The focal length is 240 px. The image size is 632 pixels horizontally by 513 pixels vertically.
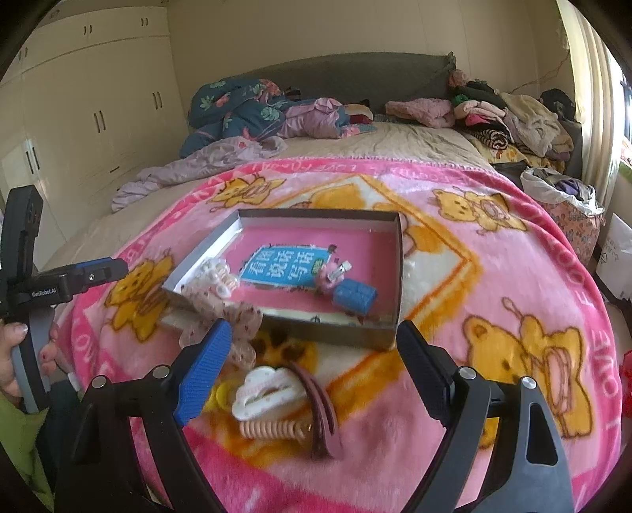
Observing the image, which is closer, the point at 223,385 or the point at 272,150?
the point at 223,385

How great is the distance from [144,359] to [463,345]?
0.38 metres

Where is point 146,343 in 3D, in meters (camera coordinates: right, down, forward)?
(-0.230, 0.116, 0.262)

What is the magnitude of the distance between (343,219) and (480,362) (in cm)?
30.0

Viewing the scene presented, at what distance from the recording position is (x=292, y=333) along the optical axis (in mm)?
248

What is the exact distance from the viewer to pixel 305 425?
17.0 centimetres

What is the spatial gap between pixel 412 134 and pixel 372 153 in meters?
0.45

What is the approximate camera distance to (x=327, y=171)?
0.66m

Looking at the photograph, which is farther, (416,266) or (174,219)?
(174,219)

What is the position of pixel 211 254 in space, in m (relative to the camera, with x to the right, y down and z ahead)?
(-0.174, -0.009, 0.387)

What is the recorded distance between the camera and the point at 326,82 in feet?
5.33

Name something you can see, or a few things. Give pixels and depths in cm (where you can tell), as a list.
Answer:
- coiled peach hair tie (273, 430)
- dark pink snap clip (320, 414): 16.8 cm

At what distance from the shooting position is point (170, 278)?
0.999 feet

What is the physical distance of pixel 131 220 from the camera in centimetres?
70.9

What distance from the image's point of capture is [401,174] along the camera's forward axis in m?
0.60

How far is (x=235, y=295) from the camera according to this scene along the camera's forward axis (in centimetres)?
31.4

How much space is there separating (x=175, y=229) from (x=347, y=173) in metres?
0.47

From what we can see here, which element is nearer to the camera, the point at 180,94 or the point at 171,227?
the point at 171,227
